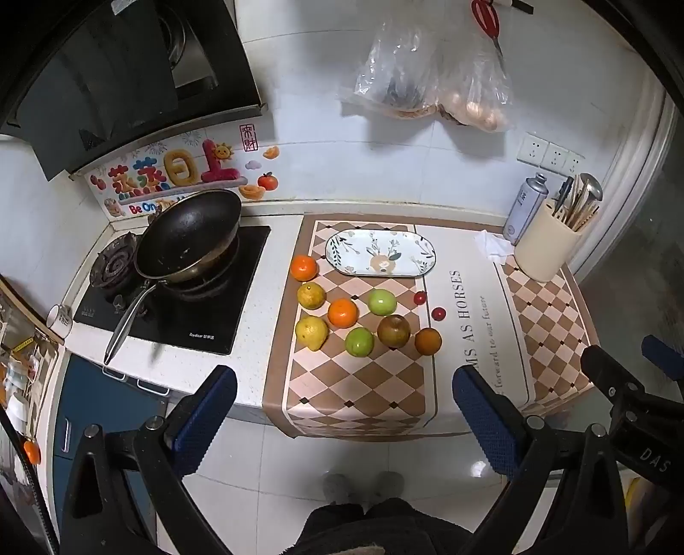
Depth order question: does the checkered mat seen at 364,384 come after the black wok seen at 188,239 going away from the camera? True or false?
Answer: false
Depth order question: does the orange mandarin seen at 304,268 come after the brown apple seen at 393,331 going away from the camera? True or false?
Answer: true
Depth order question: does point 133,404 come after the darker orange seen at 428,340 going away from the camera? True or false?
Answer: true
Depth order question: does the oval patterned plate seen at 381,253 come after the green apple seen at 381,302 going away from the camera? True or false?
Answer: true
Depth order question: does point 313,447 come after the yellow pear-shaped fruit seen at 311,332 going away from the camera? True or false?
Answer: true
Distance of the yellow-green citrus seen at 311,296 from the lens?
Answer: 531 millimeters
